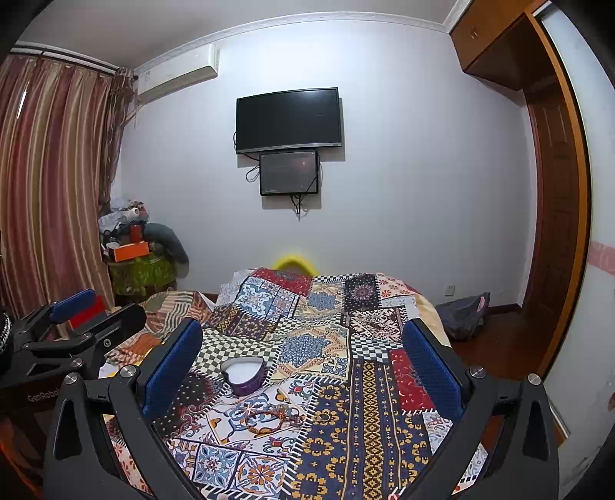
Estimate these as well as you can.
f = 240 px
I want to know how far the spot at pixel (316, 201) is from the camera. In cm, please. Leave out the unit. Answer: 158.1
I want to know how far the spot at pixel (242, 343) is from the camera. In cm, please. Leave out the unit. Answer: 59.7
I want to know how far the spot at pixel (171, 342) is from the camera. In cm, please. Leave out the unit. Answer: 8.8
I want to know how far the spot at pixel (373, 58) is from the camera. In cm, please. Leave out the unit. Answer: 124.4
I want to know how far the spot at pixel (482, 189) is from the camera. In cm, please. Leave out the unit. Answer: 134.2
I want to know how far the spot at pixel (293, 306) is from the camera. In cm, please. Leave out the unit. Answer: 84.3
